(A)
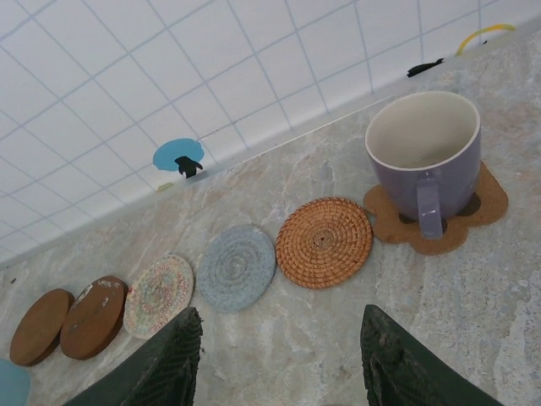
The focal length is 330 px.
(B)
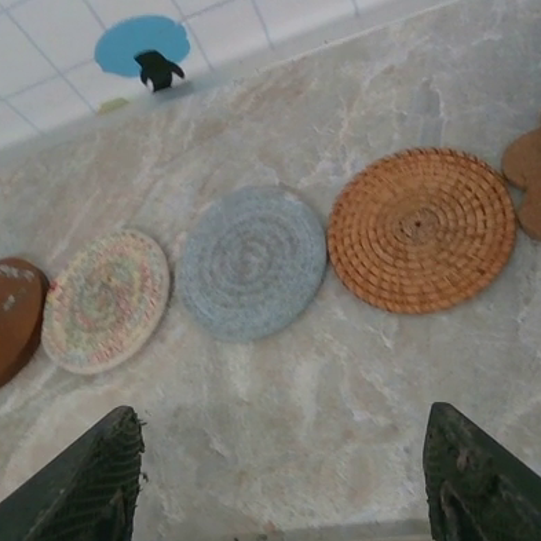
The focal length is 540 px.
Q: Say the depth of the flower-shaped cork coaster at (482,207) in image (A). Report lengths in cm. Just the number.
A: 29
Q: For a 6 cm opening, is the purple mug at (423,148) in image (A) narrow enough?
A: no
